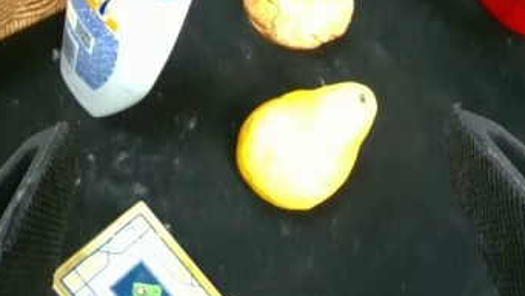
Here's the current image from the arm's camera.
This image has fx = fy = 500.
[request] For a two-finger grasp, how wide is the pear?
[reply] 64 mm.
